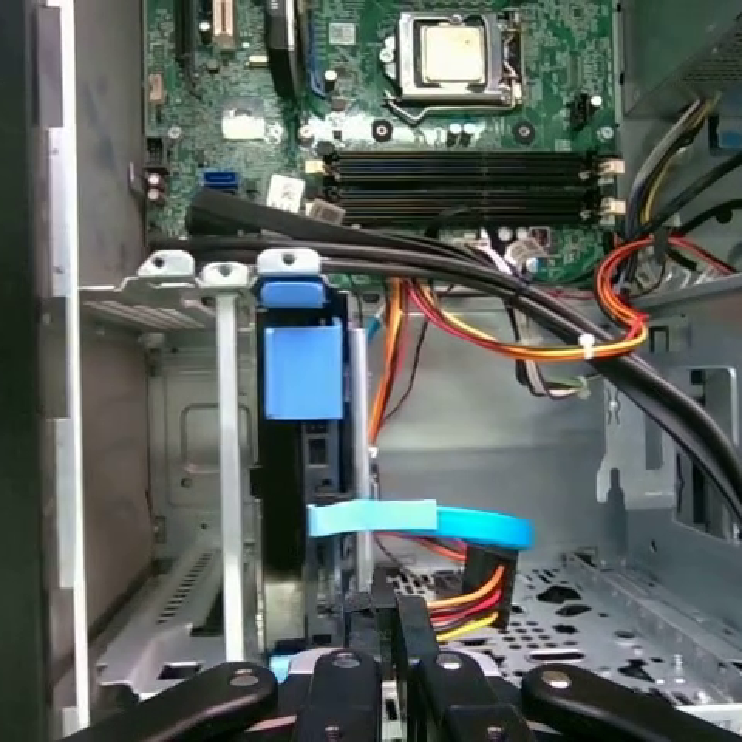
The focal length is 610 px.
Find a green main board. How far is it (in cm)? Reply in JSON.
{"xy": [568, 37], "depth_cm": 32.1}
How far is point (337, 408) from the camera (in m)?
0.173
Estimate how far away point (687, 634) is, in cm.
22.1
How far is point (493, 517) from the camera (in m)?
0.170
